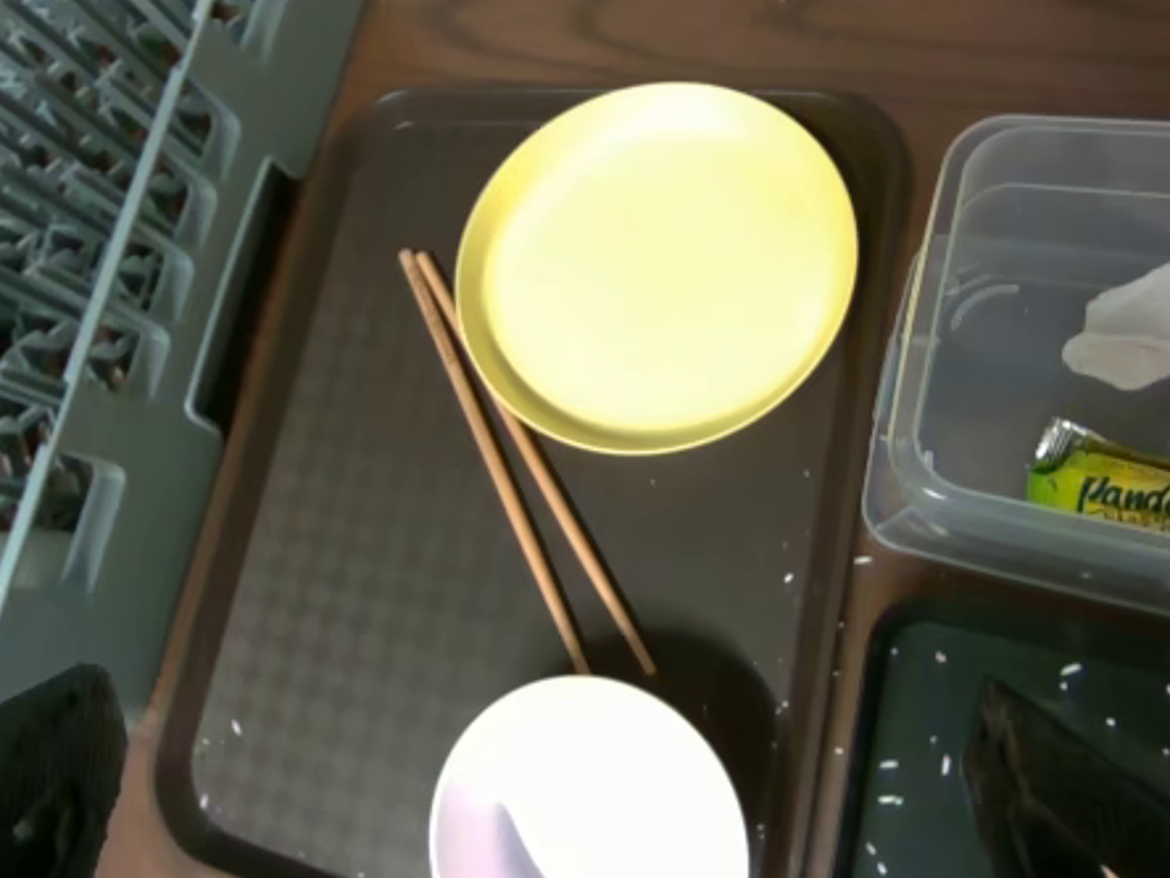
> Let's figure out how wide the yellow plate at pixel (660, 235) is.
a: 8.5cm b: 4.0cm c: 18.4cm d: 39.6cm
c: 18.4cm
